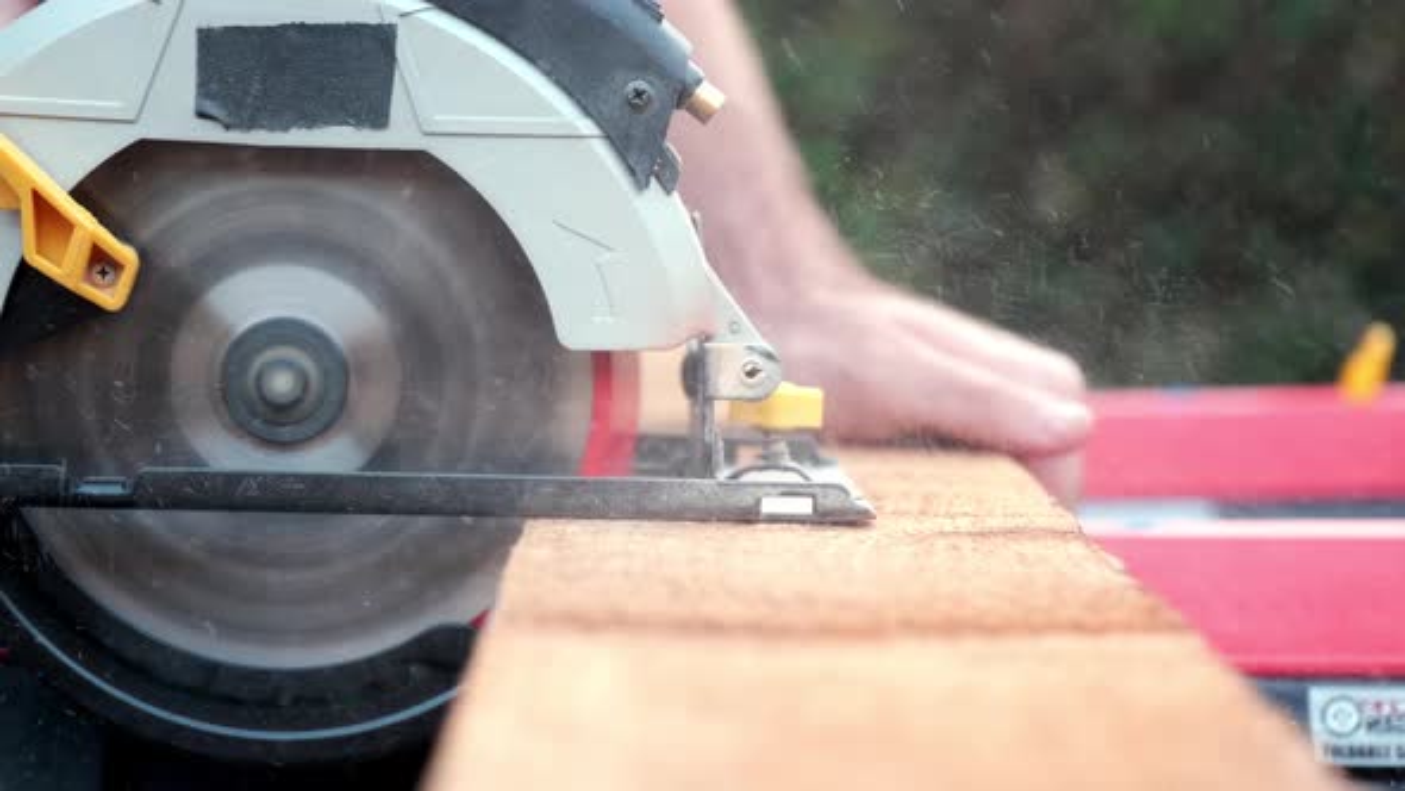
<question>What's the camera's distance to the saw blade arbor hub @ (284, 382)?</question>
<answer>91.1 centimeters</answer>
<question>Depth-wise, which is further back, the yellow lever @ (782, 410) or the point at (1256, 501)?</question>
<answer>the point at (1256, 501)</answer>
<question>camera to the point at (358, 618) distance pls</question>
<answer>92.3 centimeters</answer>
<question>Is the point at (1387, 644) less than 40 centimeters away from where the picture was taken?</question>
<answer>no</answer>
